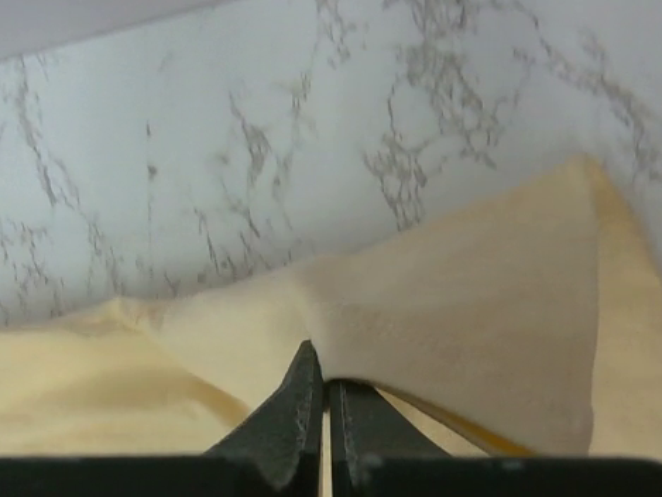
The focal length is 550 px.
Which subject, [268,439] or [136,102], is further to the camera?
[136,102]

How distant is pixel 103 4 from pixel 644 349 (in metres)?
0.32

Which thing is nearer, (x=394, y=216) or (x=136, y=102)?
(x=394, y=216)

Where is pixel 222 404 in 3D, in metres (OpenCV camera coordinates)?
(-0.057, 0.082, 0.287)

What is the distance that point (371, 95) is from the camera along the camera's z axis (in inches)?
10.83

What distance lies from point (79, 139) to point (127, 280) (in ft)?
0.31

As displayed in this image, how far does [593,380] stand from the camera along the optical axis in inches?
8.72

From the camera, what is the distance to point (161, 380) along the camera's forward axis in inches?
11.87

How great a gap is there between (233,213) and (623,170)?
188mm

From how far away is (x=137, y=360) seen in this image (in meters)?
0.30

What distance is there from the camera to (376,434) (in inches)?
3.30

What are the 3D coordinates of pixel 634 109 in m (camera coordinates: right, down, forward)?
(0.127, -0.058, 0.232)

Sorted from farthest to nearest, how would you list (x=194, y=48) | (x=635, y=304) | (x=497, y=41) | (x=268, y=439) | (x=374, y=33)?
(x=194, y=48) > (x=374, y=33) > (x=497, y=41) > (x=635, y=304) > (x=268, y=439)

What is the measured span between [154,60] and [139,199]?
82 millimetres

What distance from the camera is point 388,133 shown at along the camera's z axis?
270mm

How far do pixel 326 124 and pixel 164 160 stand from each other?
0.10 metres

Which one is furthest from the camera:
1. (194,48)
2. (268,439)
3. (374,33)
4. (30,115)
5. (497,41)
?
(30,115)

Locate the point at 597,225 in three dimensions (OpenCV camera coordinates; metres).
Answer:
(0.109, -0.009, 0.225)

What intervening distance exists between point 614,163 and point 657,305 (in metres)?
0.06

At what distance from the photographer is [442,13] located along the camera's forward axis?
0.27 m

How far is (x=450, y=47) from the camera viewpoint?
26.2 cm

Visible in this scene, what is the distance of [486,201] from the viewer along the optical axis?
9.82 inches

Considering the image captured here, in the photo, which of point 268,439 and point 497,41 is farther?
point 497,41
